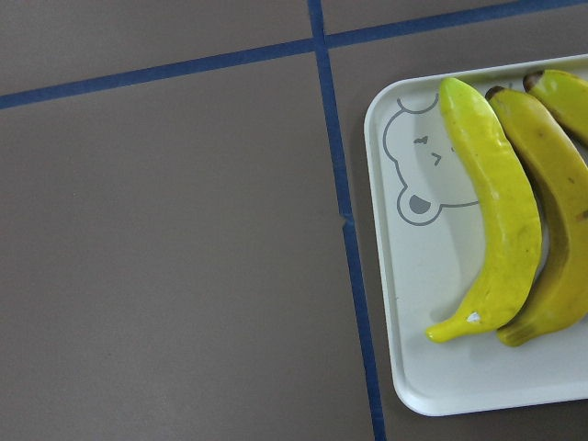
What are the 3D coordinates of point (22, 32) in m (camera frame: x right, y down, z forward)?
(-0.212, -0.148, 0.330)

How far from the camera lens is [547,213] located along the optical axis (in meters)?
0.322

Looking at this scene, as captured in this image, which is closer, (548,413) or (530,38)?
(530,38)

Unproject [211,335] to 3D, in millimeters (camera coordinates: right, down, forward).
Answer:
(-69, 95, 358)

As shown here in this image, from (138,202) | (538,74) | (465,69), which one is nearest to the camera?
(538,74)

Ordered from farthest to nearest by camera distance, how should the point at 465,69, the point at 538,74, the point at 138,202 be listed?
the point at 138,202, the point at 465,69, the point at 538,74

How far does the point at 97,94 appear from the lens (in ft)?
1.099

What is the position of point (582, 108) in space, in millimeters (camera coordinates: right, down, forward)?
(199, -79, 293)

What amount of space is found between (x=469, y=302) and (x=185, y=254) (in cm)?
22.8

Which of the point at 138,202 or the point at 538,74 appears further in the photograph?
the point at 138,202

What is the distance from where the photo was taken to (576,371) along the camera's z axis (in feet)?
1.146

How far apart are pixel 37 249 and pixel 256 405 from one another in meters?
0.226

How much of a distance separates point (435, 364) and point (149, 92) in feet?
1.039

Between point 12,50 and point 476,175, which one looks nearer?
point 476,175

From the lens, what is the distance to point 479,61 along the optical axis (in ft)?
1.057

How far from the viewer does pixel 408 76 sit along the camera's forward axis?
325mm

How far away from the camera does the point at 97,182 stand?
344 millimetres

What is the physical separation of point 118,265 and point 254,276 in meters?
0.113

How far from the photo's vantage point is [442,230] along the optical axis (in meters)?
0.339

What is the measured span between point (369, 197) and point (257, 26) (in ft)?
0.514

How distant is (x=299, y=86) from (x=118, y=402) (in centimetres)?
30.7

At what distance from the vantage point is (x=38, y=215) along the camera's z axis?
0.350m

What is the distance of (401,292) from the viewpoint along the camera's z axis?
34.5 cm
